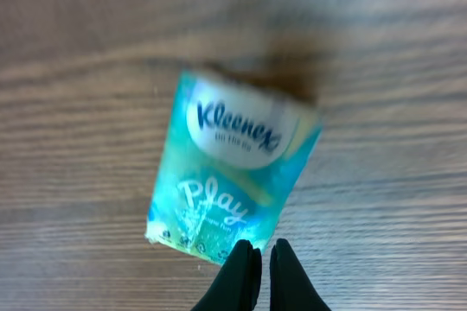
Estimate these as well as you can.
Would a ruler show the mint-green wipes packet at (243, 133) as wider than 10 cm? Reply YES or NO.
NO
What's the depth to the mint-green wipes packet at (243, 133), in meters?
0.095
